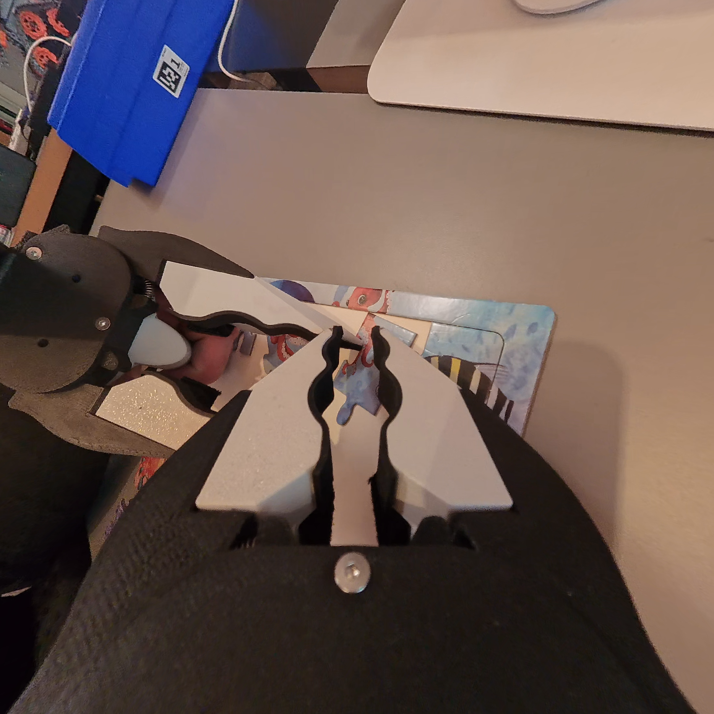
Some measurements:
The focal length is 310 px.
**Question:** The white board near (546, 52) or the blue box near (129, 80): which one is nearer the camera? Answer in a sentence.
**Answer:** The white board is the nearer one.

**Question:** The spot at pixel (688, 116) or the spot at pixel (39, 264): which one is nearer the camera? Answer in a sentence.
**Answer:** The spot at pixel (688, 116) is the nearer one.

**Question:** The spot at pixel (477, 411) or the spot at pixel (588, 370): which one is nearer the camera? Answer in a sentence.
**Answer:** The spot at pixel (477, 411) is the nearer one.

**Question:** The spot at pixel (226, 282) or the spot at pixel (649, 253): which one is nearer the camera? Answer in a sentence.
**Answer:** The spot at pixel (649, 253) is the nearer one.

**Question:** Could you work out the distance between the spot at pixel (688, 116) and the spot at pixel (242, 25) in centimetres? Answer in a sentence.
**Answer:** My estimate is 47.6cm.

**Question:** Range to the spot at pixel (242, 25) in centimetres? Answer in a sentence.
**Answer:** The camera is 36.8cm from the spot at pixel (242, 25).

